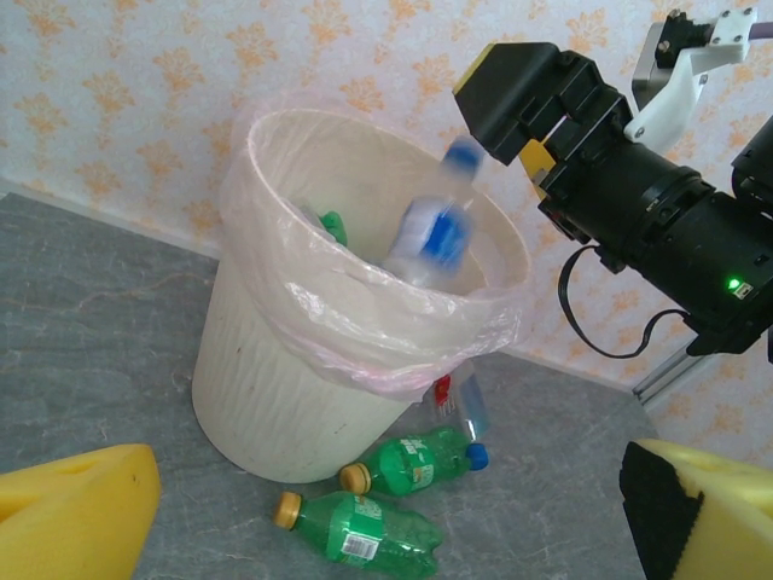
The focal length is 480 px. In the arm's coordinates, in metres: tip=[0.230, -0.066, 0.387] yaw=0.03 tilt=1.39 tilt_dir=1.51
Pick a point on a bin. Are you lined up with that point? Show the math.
Bin: at (260, 387)
Where the gripper would land if lowered straight down: below the picture
Error right in the picture ≈ 0.004 m
Error up in the picture ≈ 0.212 m
Picture right, in the arm's axes = (cos(yaw), sin(yaw)) = (cos(0.03), sin(0.03)) = (1.000, 0.030)
Picture up, in the arm's axes = (-sin(yaw), cos(yaw)) = (-0.030, 1.000)
Move = error right · picture right + error up · picture up = 0.004 · (1.000, 0.030) + 0.212 · (-0.030, 1.000) = (-0.002, 0.212) m
New position = tip + move = (0.230, -0.066) + (-0.002, 0.212) = (0.228, 0.146) m
Distance to move = √((-0.002)² + 0.212²) = 0.212 m
Lined up (within 0.02 m)? 0.212 ≥ 0.02, so no
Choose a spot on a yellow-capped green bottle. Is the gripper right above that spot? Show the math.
Yellow-capped green bottle: at (362, 526)
Where the gripper would land if lowered straight down: below the picture
Error right in the picture ≈ 0.136 m
Error up in the picture ≈ 0.157 m
Picture right, in the arm's axes = (cos(yaw), sin(yaw)) = (cos(0.03), sin(0.03)) = (1.000, 0.030)
Picture up, in the arm's axes = (-sin(yaw), cos(yaw)) = (-0.030, 1.000)
Move = error right · picture right + error up · picture up = 0.136 · (1.000, 0.030) + 0.157 · (-0.030, 1.000) = (0.131, 0.161) m
New position = tip + move = (0.230, -0.066) + (0.131, 0.161) = (0.361, 0.095) m
Distance to move = √(0.131² + 0.161²) = 0.208 m
Lined up (within 0.02 m)? 0.208 ≥ 0.02, so no
